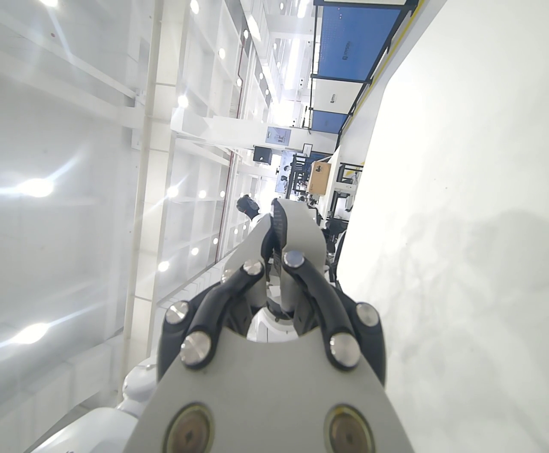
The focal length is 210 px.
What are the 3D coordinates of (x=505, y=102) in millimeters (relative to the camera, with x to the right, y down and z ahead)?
(199, -102, 169)

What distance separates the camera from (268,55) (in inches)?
208.61

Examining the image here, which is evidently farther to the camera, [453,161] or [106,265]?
[106,265]

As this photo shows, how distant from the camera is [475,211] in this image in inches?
7.11

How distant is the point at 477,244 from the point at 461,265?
25 mm

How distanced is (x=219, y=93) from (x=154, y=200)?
3256 millimetres

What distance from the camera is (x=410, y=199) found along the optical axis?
29.3cm

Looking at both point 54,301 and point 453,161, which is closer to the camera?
point 453,161

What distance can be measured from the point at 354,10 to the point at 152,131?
11.437 feet

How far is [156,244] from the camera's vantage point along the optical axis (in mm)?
3543

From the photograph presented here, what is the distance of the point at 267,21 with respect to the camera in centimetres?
507.3

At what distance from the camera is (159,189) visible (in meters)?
3.527

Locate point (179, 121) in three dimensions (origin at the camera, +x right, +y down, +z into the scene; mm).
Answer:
(-1860, -1829, 3603)

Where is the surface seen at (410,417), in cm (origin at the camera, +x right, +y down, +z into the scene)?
(14.0, 21.1, 20.4)

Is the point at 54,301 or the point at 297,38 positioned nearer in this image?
the point at 54,301

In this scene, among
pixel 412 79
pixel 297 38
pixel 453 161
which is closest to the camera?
pixel 453 161

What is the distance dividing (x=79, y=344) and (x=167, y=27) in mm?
5676

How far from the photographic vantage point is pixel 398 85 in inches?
17.06

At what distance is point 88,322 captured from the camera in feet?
10.555

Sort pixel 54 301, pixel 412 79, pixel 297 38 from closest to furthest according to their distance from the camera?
1. pixel 412 79
2. pixel 54 301
3. pixel 297 38

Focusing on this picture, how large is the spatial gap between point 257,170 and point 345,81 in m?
3.289

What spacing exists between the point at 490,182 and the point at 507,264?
0.073m

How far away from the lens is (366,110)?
2.900 meters
